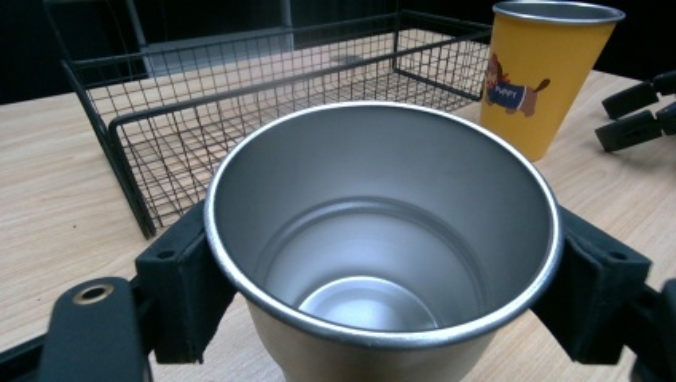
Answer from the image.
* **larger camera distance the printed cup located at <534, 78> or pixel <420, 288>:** the printed cup located at <534, 78>
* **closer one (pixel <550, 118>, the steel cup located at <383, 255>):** the steel cup located at <383, 255>
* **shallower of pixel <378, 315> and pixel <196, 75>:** pixel <378, 315>
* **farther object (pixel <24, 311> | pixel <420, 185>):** pixel <24, 311>
